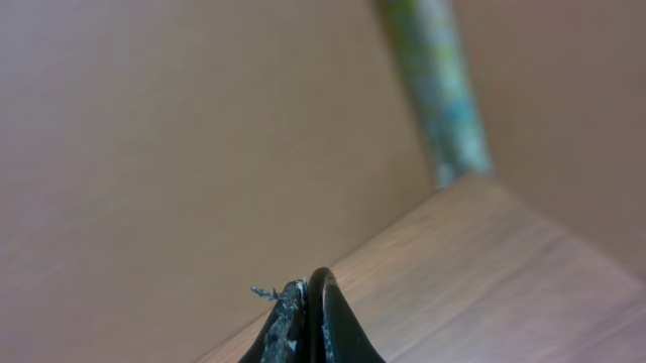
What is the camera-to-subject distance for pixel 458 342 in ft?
1.24

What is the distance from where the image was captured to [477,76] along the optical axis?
369 millimetres

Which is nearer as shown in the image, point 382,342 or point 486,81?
point 486,81

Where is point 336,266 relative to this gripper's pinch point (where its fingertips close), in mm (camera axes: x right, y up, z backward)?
(27, -107, -439)

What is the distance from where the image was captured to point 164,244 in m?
0.41

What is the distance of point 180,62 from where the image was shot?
0.31 meters

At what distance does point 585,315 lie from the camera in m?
0.34

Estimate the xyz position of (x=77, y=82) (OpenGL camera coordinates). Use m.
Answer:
(-0.220, 0.088, -0.294)

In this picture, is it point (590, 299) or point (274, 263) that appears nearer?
point (590, 299)

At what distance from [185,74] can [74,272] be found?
0.27m

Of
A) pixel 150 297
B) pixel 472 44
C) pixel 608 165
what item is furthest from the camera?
pixel 150 297

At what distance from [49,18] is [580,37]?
1.360ft

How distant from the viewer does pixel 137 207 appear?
37.2 cm

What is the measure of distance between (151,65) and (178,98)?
3.8cm

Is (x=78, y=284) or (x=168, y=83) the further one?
(x=78, y=284)

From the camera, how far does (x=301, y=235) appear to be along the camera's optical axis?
48.1cm

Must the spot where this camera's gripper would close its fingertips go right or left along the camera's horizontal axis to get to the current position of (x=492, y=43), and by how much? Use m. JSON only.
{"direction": "right", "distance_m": 0.170}

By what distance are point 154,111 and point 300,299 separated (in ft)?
1.03

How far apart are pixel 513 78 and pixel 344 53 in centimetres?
17.4

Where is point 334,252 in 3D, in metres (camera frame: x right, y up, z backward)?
(0.023, -0.117, -0.524)

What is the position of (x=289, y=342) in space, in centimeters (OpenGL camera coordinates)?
(-0.6, -3.0, -6.0)

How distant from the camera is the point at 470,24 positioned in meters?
0.33

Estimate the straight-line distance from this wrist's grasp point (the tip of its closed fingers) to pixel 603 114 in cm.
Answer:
29.2

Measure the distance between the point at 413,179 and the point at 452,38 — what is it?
210 mm

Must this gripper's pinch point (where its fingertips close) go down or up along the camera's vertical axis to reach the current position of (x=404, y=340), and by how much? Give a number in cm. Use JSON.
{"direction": "down", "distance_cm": 16.7}

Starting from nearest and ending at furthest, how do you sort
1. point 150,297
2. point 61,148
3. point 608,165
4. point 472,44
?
point 608,165, point 61,148, point 472,44, point 150,297

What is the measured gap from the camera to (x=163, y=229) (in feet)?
1.30
